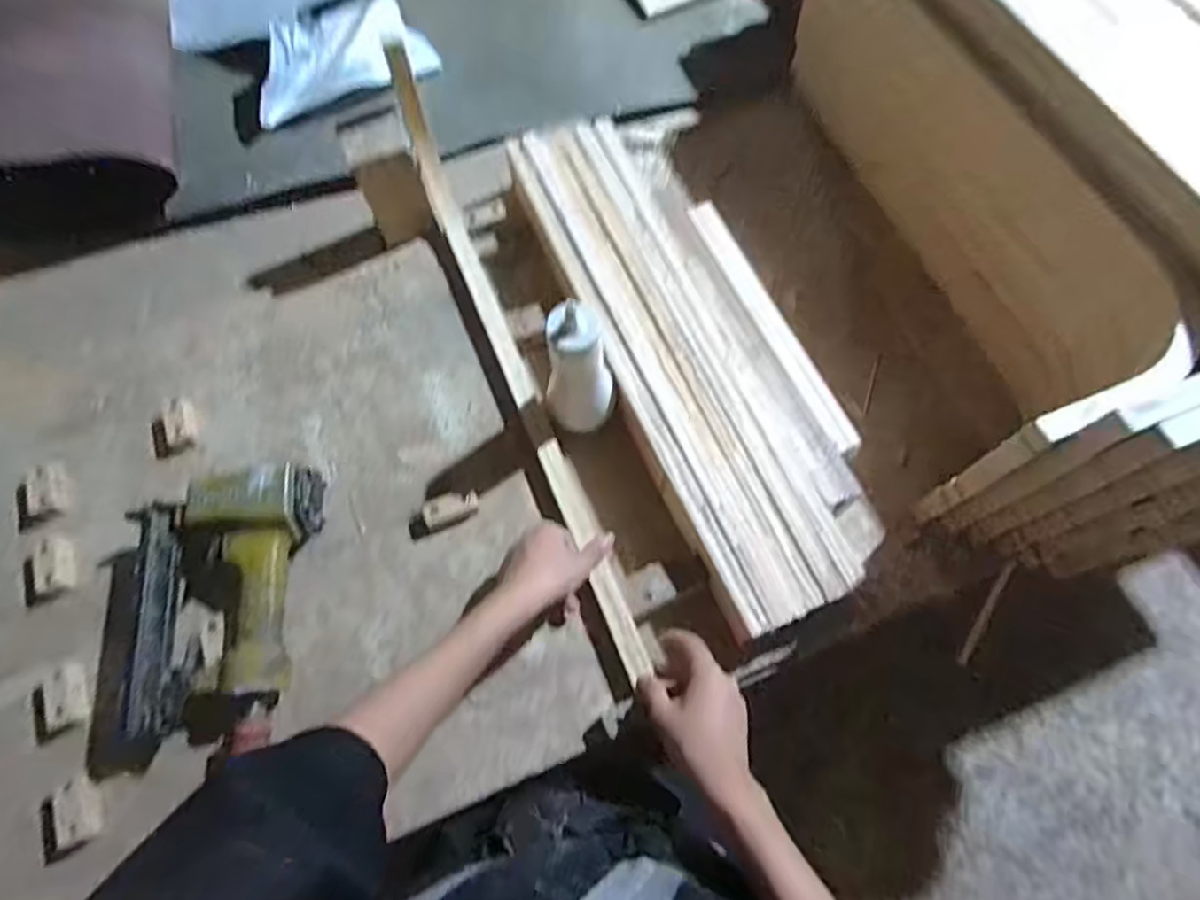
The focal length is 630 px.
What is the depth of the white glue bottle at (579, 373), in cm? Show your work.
Opposite edges: (576, 299), (578, 433)
Actual size ≈ 12.2 cm
Apparent size = √((578 − 576)² + (433 − 299)²) = 134 px
Distance from the camera = focal length × actual size / apparent size = 630 × 12.2 / 134 = 57.4 cm
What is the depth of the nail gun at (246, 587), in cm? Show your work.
Opposite edges: (220, 473), (218, 739)
Actual size ≈ 23.3 cm
Apparent size = √((220 − 218)² + (739 − 473)²) = 266 px
Distance from the camera = focal length × actual size / apparent size = 630 × 23.3 / 266 = 55.2 cm
